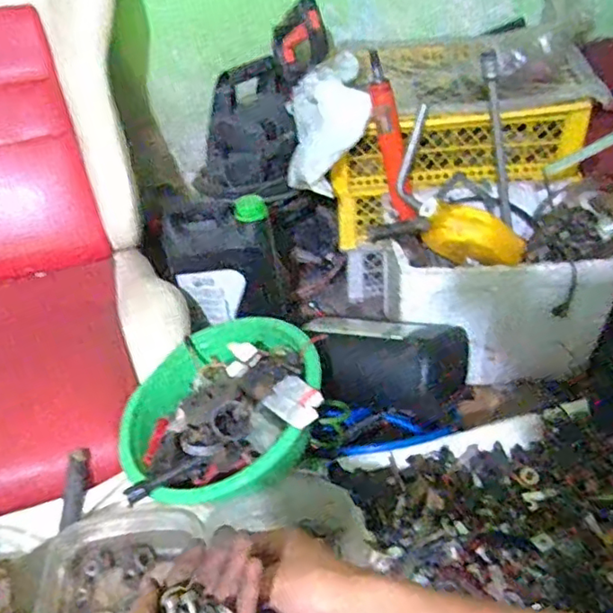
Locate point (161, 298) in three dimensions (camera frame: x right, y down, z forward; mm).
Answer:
(-226, -12, 917)

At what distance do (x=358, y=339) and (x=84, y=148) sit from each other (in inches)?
24.52

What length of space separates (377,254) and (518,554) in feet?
2.106

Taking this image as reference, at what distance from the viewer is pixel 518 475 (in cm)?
77.3

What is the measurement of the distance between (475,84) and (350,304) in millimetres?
471

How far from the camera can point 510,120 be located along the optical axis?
102.2cm

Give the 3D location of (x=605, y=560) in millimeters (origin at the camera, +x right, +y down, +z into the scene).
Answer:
(345, 293, 681)

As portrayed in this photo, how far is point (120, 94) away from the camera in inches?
49.99

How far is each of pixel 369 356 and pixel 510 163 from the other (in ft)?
1.513

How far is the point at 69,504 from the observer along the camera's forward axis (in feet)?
2.383

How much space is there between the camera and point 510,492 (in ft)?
2.466

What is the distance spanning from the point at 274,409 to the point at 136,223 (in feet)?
1.836

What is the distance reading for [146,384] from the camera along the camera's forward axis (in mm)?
808

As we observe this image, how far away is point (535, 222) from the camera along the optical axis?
103.3 centimetres

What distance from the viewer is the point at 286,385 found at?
0.710m

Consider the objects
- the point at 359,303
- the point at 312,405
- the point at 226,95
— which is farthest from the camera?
the point at 359,303

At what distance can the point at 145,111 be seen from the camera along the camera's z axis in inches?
50.56

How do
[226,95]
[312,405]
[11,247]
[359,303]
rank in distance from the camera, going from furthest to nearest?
[359,303]
[11,247]
[226,95]
[312,405]

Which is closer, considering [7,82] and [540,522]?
[540,522]

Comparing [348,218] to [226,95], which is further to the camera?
[348,218]

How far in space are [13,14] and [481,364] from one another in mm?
997

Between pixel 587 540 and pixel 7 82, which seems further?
pixel 7 82

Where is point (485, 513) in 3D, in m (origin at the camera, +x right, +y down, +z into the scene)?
(0.215, 0.248, 0.707)
